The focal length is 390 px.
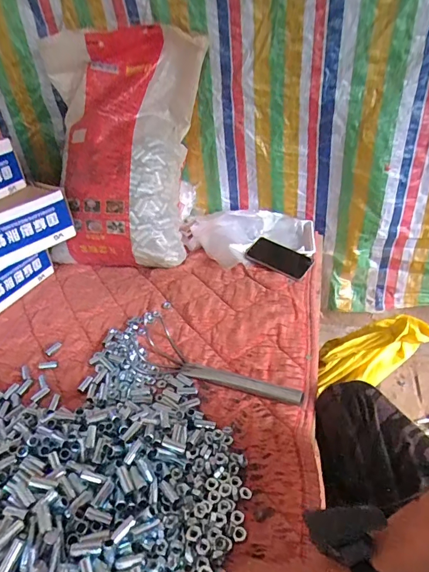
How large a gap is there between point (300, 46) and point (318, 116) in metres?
0.179

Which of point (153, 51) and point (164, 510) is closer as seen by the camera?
point (164, 510)

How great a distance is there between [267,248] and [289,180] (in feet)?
0.619

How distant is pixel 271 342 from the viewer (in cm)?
72.9

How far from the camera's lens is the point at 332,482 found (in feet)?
1.769

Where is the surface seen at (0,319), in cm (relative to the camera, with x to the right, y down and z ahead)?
(-45.3, 7.0, 82.8)

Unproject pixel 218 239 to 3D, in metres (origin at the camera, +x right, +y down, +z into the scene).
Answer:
(0.009, -0.113, 0.949)

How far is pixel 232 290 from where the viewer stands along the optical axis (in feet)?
2.817

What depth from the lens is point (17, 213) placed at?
755mm

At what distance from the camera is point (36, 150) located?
1005 mm

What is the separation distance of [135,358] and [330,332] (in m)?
0.771

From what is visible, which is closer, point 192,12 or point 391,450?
point 391,450

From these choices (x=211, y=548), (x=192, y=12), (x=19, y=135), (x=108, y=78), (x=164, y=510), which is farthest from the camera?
(x=19, y=135)

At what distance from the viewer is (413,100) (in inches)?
32.20

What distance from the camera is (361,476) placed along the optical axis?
20.83 inches

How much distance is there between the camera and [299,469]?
0.526 m

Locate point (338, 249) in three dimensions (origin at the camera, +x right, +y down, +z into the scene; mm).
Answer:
(333, -97, 1050)

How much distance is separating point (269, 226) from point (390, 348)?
1.404ft

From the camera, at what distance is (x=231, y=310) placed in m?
0.811

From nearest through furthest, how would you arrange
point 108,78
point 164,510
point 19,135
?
point 164,510, point 108,78, point 19,135

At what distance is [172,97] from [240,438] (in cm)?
68.1

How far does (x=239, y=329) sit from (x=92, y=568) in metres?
0.448
